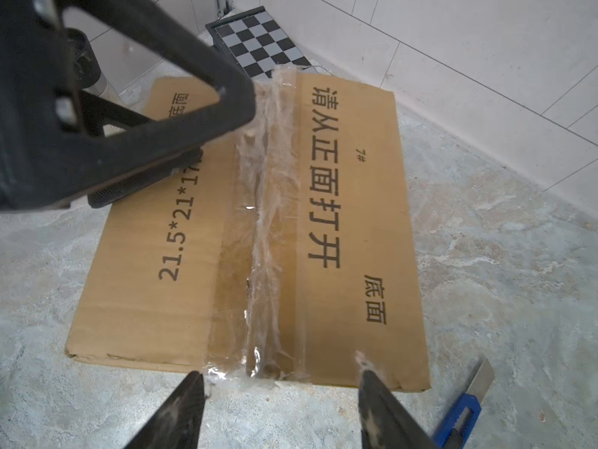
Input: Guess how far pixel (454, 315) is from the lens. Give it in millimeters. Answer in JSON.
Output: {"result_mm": 354}
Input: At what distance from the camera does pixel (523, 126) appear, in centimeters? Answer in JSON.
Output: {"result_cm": 44.6}
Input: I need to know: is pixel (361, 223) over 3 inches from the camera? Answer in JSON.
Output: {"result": true}
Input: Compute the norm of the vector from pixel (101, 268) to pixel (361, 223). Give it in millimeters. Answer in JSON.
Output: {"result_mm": 162}
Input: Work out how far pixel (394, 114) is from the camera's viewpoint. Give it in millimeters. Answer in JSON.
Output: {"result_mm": 220}
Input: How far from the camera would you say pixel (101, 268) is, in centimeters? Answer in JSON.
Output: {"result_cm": 14.1}
